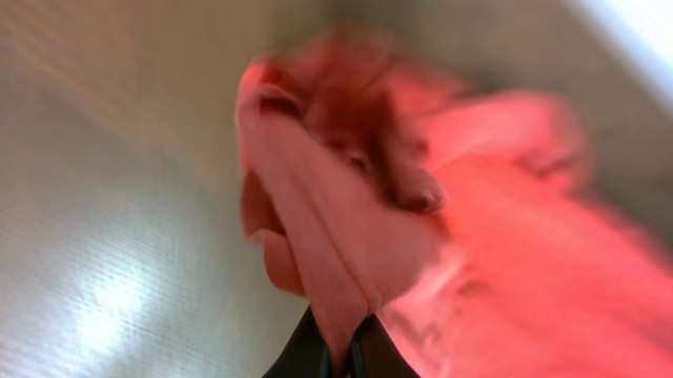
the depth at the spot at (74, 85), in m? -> 0.236 meters
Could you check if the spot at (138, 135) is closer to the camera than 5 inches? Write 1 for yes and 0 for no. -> 0
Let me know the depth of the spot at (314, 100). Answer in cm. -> 26.4 centimeters
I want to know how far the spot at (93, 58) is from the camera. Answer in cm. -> 23.9 centimeters
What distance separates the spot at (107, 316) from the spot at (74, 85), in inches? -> 6.6 inches
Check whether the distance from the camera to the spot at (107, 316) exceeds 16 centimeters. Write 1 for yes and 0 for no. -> 1
